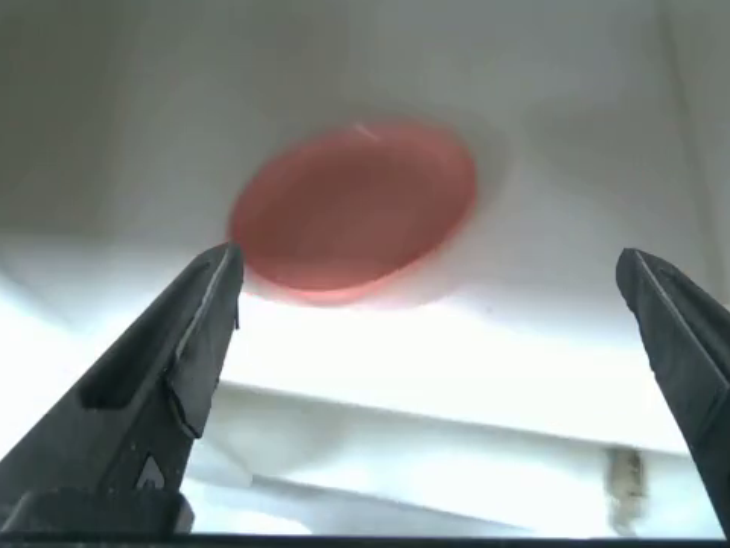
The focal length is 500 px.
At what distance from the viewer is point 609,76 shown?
0.40 meters

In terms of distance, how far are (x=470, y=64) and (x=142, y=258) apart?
0.31 meters

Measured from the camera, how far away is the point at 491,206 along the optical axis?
33.6cm

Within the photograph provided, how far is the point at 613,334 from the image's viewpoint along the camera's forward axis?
0.27 metres

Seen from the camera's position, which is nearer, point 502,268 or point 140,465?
point 140,465

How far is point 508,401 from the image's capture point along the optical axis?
0.26 metres

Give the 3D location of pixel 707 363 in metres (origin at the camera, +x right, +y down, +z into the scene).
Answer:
(0.061, 0.016, 0.084)

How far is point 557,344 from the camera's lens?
0.27 metres

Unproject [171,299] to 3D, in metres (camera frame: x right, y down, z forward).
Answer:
(-0.039, 0.005, 0.103)

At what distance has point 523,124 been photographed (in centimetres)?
37.9

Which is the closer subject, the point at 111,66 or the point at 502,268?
the point at 502,268

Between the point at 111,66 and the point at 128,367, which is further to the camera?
the point at 111,66

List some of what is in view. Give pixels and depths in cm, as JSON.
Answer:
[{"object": "red plate", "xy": [355, 206], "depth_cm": 35.1}]

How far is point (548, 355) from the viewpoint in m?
0.27

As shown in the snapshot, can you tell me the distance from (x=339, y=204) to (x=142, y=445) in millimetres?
285

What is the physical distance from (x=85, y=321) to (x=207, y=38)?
331mm

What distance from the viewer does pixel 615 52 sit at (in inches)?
16.28

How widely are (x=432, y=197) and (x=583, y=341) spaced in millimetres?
139
